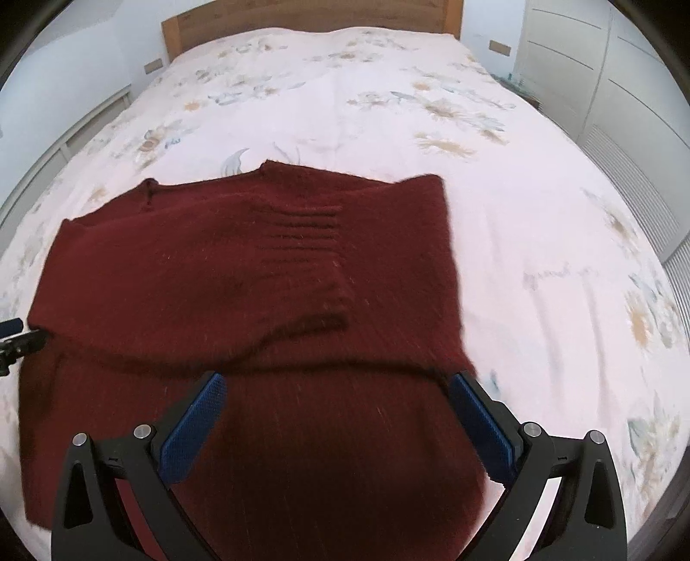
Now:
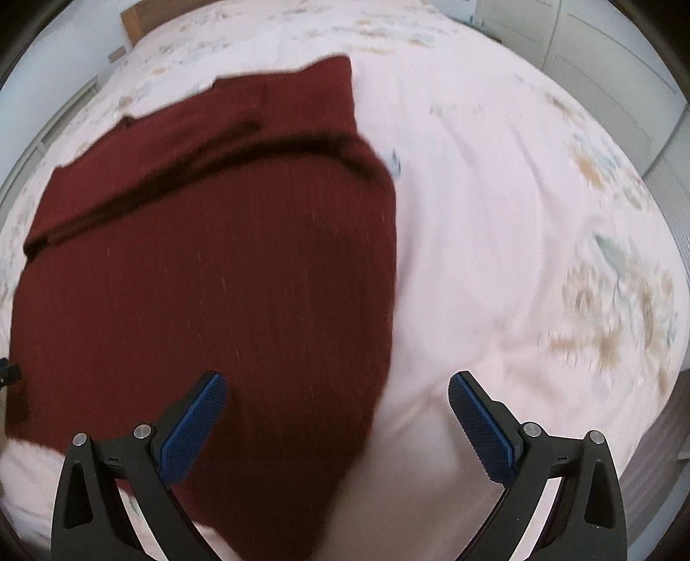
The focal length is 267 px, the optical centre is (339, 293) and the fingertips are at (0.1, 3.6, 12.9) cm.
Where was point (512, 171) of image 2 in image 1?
[585, 374]
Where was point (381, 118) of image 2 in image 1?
[481, 302]
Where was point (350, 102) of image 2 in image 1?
[456, 287]
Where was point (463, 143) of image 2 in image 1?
[552, 341]
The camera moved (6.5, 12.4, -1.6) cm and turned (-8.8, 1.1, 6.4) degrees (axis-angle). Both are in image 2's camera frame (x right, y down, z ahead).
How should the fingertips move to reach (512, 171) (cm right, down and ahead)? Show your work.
In image 1: (585, 374)
Lens distortion: too large to triangulate
Estimated depth ≈ 17.2 cm
Right of the camera ≈ 14.5 cm
Down from the camera ≈ -10.3 cm
From the fingertips = (right, down, depth) - fingertips = (14.5, -10.3, 17.2) - (0.1, 3.6, 12.9) = (14.4, -13.9, 4.3) cm
Is that point where the fingertips would close? no
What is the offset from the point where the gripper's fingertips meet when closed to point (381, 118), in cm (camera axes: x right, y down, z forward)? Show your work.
In image 1: (481, 302)
Lens distortion: too large to triangulate
Estimated depth ≈ 19.7 cm
Right of the camera ≈ 3.8 cm
Down from the camera ≈ -15.5 cm
From the fingertips = (right, down, depth) - fingertips = (3.8, -15.5, 19.7) - (0.1, 3.6, 12.9) = (3.7, -19.1, 6.8) cm
Is that point where the fingertips would close? no
